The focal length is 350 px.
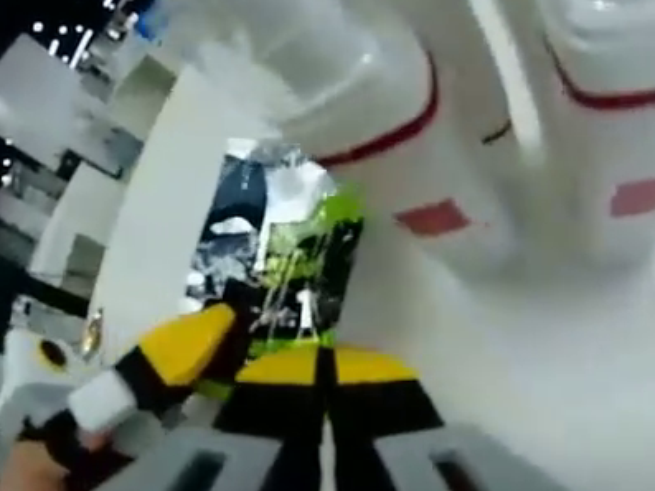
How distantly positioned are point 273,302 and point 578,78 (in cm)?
14.9

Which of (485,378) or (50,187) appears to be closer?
(485,378)

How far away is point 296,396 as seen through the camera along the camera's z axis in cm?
8.3

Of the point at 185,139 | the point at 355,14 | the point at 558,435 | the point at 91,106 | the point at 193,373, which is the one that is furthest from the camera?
the point at 91,106

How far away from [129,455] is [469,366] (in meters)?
0.160

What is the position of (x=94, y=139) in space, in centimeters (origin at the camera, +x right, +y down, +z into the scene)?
(-284.6, -117.9, 336.8)

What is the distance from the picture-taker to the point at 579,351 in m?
0.083

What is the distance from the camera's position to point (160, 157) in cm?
43.6

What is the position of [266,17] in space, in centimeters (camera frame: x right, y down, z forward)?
(-0.9, -3.4, 4.3)

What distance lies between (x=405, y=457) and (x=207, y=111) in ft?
1.352

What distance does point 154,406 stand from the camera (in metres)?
0.132

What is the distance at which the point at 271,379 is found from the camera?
9.1cm

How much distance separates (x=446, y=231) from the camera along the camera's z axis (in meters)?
0.079

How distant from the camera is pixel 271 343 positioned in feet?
0.502

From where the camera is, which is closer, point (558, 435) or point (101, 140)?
point (558, 435)

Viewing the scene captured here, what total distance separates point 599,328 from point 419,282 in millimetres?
71

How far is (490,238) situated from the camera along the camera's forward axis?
0.083 m

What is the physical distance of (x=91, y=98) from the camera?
310.4 centimetres

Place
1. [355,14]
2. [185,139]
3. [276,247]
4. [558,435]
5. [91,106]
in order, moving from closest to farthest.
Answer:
[355,14] → [558,435] → [276,247] → [185,139] → [91,106]

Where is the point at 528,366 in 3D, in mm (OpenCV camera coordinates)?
(64, 41, 93)

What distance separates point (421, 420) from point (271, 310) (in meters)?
0.102

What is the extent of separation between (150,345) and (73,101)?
4.469m
